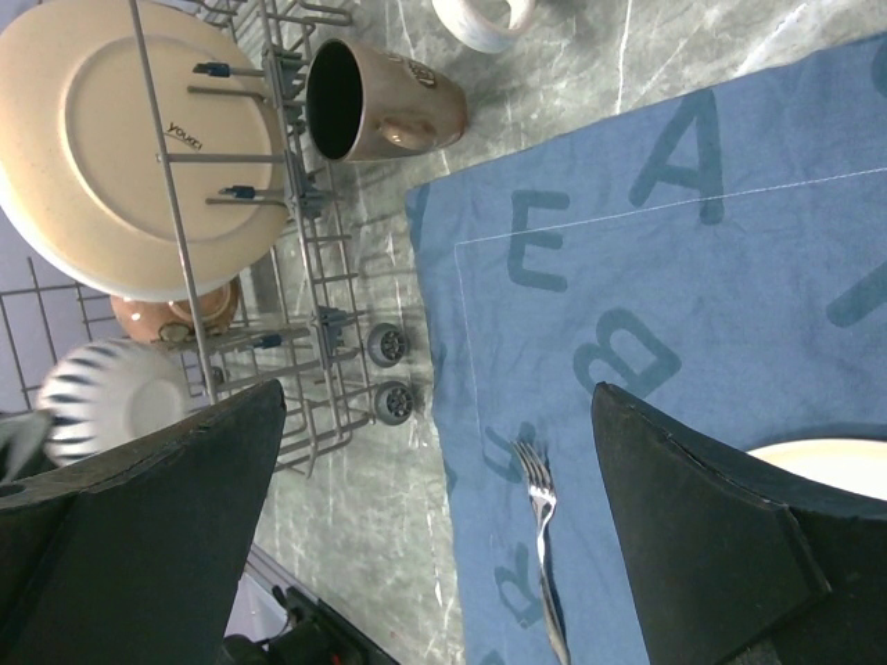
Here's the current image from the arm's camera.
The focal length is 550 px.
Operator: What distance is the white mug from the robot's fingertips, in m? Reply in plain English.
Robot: I estimate 0.184 m.
